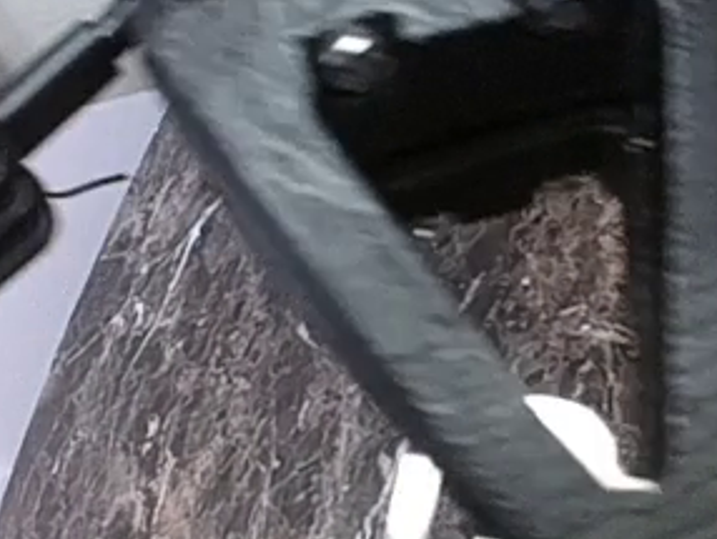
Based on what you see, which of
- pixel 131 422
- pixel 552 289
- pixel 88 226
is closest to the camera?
pixel 552 289

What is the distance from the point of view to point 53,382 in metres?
0.642

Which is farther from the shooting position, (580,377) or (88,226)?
(88,226)

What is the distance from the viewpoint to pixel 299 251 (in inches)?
2.99

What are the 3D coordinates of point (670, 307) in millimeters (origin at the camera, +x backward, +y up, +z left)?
(-73, -3, -28)

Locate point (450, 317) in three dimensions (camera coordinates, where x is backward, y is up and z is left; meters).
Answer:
(-0.074, -0.004, -0.008)

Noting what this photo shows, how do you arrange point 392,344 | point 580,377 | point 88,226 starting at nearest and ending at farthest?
point 392,344 → point 580,377 → point 88,226

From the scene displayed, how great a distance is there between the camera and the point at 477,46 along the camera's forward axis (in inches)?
3.23

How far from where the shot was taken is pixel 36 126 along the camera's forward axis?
0.106m

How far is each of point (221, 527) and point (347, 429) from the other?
0.094 metres

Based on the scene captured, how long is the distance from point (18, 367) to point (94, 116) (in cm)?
22.5

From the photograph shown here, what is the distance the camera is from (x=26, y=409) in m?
0.673

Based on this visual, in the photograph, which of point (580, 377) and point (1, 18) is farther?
point (580, 377)

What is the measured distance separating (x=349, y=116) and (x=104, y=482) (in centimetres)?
50.4

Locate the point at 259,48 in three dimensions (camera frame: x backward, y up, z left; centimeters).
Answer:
(-7.8, 2.0, 1.0)

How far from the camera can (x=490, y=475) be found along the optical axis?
0.071m

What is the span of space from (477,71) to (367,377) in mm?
33

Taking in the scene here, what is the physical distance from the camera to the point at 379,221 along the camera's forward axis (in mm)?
76

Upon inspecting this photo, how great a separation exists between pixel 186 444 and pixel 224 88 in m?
0.449

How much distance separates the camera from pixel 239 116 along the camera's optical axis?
0.077 m

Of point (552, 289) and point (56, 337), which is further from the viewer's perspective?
point (56, 337)

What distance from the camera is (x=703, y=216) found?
2.91 inches

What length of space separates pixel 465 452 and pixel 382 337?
0.012 meters
